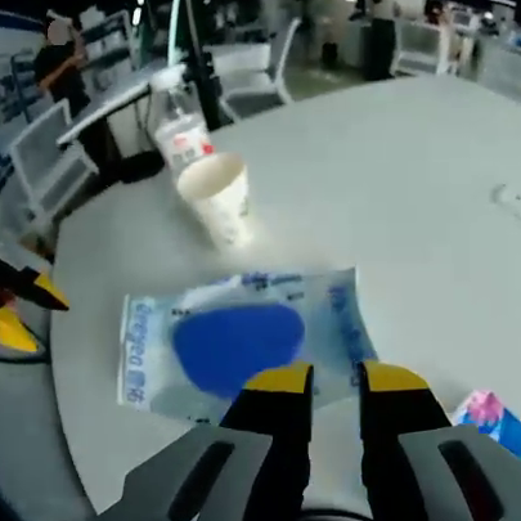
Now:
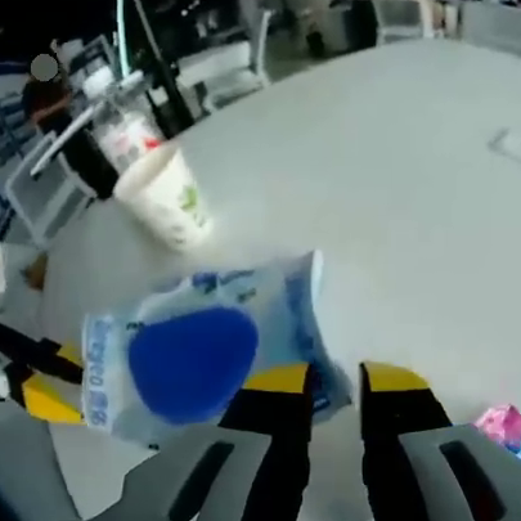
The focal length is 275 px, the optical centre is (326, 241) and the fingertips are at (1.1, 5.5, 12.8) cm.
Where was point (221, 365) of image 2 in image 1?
[267, 353]
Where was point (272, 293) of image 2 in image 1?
[318, 297]
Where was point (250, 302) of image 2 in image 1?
[298, 303]
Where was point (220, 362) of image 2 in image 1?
[266, 350]
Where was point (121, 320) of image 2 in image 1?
[165, 306]
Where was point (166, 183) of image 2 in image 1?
[232, 192]
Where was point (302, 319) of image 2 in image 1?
[346, 321]
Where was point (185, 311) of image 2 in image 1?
[235, 305]
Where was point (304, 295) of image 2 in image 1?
[347, 301]
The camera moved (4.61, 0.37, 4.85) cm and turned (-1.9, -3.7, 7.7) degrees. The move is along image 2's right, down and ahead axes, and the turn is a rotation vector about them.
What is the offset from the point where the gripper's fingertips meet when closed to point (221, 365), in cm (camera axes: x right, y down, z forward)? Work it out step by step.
In image 1: (267, 353)
Lens distortion: too large to triangulate
Depth by eye: about 13.9 cm
Right of the camera: about -6.1 cm
Down from the camera: about 7.2 cm
Offset = (right, down, depth) - fingertips = (-6.1, 7.2, 13.9) - (1.1, 5.5, 12.8) = (-7.2, 1.7, 1.1) cm
Between the fingers? no
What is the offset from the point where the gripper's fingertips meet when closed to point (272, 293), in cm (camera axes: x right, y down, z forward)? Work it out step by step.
In image 1: (318, 297)
Lens distortion: small
Corrected for the turn = (318, 297) rotated by (1.9, 3.7, -7.7) degrees = (343, 287)
Disparity in x = 343 - 272 = 71 px
Pixels from centre = 343 - 326 = 17 px
Depth = (focal length * move right - pixels from centre * move ahead) / disparity = (275 * 4.61 - 17 * 4.85) / 71 = (1267.75 - 82.45) / 71 = 1185.3 / 71 = 16.7 cm
Right of the camera: about -3.4 cm
Down from the camera: about 3.3 cm
Offset = (right, down, depth) - fingertips = (-3.4, 3.3, 16.7) - (1.1, 5.5, 12.8) = (-4.5, -2.2, 3.9) cm
Between the fingers? no
